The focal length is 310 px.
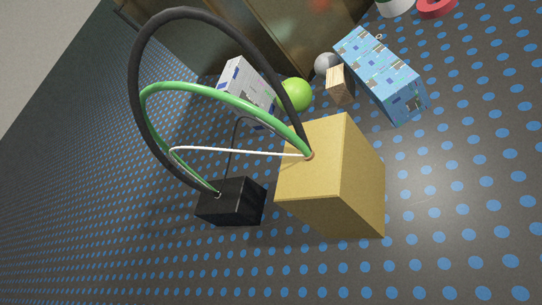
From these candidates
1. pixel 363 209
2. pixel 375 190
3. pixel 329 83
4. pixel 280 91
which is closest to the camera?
pixel 280 91

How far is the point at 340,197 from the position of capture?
0.339m

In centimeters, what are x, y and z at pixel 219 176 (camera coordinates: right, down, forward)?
(-12.5, 5.8, 74.1)

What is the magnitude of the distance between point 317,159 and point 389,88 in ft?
0.615

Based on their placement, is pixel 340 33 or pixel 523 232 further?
pixel 340 33

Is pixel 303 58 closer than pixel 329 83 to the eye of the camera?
No

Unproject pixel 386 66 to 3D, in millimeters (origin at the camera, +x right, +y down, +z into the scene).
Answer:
(187, -140, 496)

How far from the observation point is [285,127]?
0.351 metres

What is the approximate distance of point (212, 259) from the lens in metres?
0.614

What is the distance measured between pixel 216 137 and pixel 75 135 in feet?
4.376

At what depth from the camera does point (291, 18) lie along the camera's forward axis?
62.6 cm

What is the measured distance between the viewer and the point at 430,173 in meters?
0.443

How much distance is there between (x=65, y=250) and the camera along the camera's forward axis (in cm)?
104.5

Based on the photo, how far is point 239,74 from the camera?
0.627 meters

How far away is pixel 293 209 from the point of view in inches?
15.81

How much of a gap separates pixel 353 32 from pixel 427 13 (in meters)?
0.145

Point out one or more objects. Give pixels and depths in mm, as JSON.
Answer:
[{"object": "block", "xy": [340, 85], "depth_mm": 570}, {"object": "ball", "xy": [325, 63], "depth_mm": 636}, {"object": "box", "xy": [383, 76], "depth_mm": 489}]

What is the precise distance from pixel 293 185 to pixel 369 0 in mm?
558
